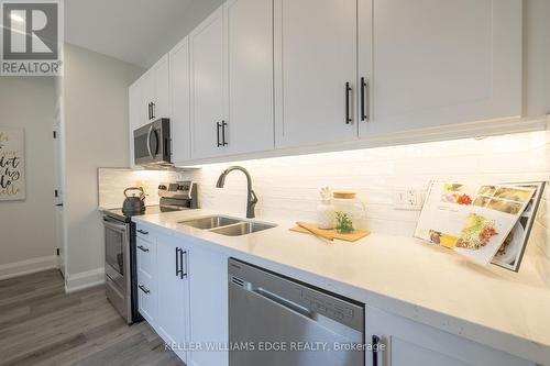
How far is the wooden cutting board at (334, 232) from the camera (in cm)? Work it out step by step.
Edge pixels: (290, 228), (364, 237)
Physical span: about 37.0 cm
Apparent span = sqrt((364 - 290)^2 + (237 - 228)^2) = 75 px
Focal length: about 230 px
Depth = focal length * physical span / apparent span = 230 * 37.0 / 75 = 113.5 cm
